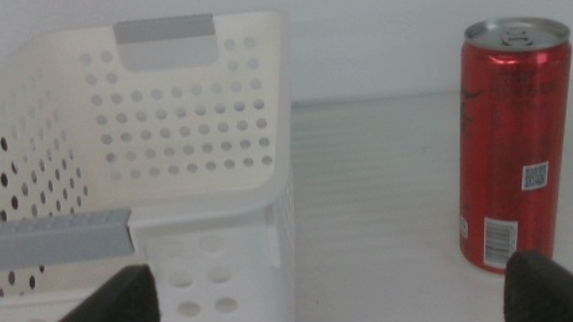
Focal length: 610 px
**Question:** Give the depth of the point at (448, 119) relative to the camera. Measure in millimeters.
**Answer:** 575 millimeters

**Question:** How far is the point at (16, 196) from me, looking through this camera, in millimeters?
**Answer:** 393 millimeters

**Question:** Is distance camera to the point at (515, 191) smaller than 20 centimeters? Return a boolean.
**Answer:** false

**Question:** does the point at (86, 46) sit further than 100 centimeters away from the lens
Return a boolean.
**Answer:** false

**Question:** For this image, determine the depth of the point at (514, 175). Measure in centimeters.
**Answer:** 34.0 centimeters

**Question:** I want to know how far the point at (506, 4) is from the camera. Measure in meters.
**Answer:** 0.603 meters

